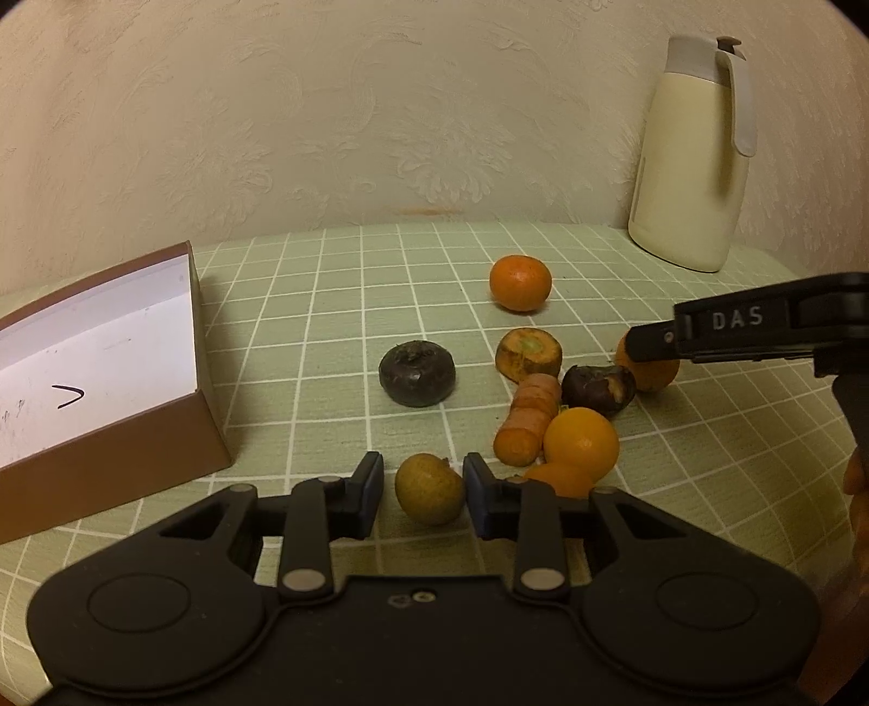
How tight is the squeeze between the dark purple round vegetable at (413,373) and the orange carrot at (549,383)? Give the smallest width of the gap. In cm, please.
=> Roughly 3.3 cm.
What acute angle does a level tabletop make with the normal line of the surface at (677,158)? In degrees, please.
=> Roughly 2 deg.
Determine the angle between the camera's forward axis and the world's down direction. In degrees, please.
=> Roughly 53 deg.
